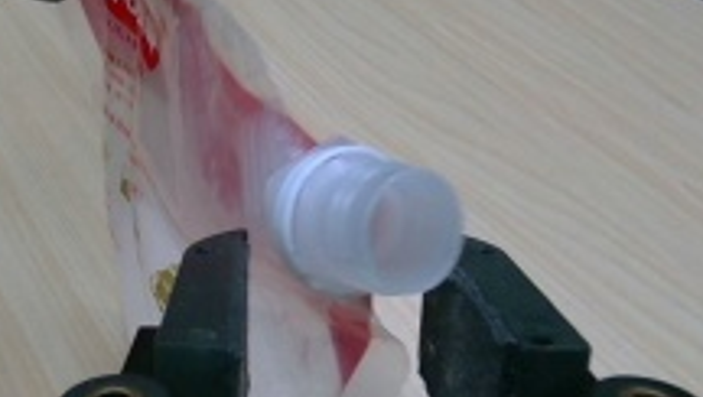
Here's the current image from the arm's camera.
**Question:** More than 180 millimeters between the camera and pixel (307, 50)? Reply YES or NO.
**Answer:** YES.

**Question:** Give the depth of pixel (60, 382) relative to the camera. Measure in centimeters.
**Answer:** Maybe 27.3 centimeters.

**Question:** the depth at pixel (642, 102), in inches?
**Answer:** Depth: 17.2 inches.

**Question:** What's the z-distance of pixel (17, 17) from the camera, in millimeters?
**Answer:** The depth is 436 millimeters.

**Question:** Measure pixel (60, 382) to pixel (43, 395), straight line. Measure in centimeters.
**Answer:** That's roughly 0.8 centimeters.

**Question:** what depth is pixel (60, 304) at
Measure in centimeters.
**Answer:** 29.8 centimeters from the camera.

